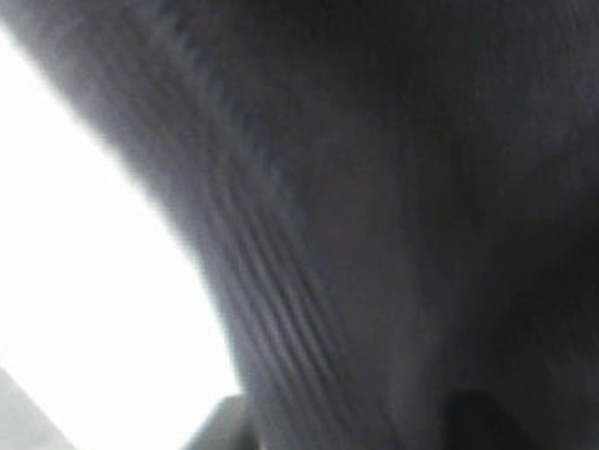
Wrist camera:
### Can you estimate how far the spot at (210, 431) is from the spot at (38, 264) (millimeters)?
121 mm

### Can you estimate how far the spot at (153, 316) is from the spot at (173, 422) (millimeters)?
31 mm

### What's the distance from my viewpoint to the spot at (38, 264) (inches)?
8 in

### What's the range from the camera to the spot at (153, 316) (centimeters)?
21 cm

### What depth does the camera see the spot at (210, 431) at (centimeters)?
10 cm

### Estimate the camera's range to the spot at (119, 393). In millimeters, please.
227 mm

